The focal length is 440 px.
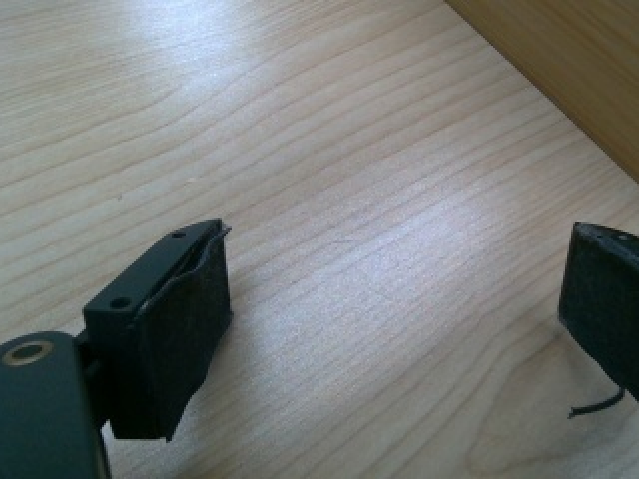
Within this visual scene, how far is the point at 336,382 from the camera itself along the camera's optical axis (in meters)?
0.099

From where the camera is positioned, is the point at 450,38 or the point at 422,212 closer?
the point at 422,212

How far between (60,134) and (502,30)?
14.3 centimetres

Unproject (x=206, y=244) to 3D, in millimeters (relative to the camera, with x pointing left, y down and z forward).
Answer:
(21, 1, 84)

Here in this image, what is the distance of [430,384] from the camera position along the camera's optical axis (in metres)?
0.098

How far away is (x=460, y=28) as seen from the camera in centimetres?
15.1

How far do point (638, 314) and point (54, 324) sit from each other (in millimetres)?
121

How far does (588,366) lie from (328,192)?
0.258ft

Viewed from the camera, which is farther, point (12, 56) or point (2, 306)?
point (12, 56)

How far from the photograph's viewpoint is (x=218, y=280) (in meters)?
0.088

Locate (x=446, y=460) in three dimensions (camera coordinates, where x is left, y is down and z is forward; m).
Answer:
(-0.027, 0.047, 0.091)

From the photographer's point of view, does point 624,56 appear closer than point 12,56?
Yes

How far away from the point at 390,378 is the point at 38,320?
0.084m

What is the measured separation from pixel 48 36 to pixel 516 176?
157 millimetres

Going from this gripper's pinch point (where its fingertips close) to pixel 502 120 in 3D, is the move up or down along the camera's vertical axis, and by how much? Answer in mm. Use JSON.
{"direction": "up", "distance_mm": 45}

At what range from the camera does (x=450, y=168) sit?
0.407 ft

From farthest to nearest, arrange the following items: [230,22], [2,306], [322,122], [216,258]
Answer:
1. [230,22]
2. [322,122]
3. [2,306]
4. [216,258]

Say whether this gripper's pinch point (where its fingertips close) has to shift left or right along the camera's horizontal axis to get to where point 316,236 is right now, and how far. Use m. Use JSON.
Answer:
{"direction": "left", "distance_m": 0.019}

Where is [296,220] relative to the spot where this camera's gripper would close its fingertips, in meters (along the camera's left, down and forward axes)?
(0.024, -0.013, 0.005)

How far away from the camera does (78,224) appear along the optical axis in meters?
0.118

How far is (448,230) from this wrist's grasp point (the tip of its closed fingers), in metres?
0.020

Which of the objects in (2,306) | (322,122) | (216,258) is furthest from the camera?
(322,122)

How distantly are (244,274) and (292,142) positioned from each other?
43 mm

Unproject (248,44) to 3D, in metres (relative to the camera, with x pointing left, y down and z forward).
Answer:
(0.024, -0.066, 0.148)

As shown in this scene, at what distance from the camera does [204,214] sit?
4.68 inches

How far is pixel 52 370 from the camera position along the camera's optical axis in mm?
59

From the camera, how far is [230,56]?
5.73 inches
